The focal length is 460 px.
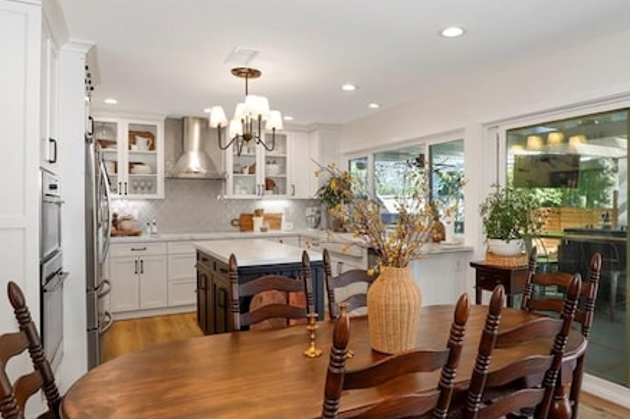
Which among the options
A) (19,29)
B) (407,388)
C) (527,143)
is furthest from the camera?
(527,143)

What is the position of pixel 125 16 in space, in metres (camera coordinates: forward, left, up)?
(2.83, 1.13, 1.16)

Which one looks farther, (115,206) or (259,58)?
(115,206)

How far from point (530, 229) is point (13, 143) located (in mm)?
3463

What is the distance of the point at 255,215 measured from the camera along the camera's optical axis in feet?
21.3

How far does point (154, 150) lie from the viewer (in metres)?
5.95

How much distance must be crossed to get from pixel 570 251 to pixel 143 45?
11.6 ft

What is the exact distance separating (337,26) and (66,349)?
279cm

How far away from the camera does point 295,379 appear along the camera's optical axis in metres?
1.52

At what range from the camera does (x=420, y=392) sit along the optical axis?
4.30ft

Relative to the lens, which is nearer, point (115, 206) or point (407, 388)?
point (407, 388)

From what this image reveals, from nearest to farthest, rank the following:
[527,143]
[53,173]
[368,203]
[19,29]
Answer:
1. [368,203]
2. [19,29]
3. [53,173]
4. [527,143]

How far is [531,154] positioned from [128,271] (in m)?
4.46

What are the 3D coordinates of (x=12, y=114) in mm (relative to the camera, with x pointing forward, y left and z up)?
(2483, 1569, 493)

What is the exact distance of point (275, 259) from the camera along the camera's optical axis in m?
3.45

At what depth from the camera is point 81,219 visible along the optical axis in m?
3.25

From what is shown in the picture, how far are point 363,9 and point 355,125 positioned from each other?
358 centimetres

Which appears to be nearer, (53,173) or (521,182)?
(53,173)

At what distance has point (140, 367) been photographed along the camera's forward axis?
163cm

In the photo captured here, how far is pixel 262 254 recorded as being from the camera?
3760mm

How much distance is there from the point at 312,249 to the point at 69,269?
2886 mm

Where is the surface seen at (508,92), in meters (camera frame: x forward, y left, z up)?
(3.73, -1.61, 0.97)

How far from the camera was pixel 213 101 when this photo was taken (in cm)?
509
